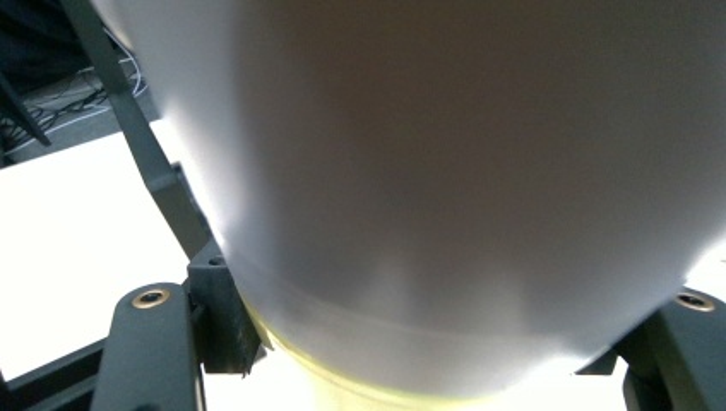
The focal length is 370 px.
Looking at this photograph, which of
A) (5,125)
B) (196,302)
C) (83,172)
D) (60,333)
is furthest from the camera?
(5,125)

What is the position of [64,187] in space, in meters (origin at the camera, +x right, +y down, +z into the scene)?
(-0.282, -0.017, 0.347)

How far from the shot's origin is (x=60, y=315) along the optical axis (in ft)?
0.856

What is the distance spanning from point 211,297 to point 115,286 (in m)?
0.249

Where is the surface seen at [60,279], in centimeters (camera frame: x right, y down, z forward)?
(-23.2, 5.7, 28.2)

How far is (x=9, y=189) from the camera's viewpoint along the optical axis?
13.72 inches

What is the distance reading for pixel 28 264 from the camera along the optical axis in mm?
292

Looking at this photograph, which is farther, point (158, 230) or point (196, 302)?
point (158, 230)

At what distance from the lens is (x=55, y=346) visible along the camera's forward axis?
9.56 inches

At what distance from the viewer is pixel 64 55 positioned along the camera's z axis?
1.824 m

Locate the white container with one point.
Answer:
(463, 172)

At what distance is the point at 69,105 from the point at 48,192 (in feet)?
6.363

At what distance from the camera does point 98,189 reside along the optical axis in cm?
33.9

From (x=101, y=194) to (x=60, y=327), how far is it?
12.7 centimetres

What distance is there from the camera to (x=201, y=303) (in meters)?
0.079

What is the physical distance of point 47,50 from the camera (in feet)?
5.819

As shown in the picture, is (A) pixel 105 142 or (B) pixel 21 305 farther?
(A) pixel 105 142

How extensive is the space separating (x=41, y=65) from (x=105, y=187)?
6.771 feet
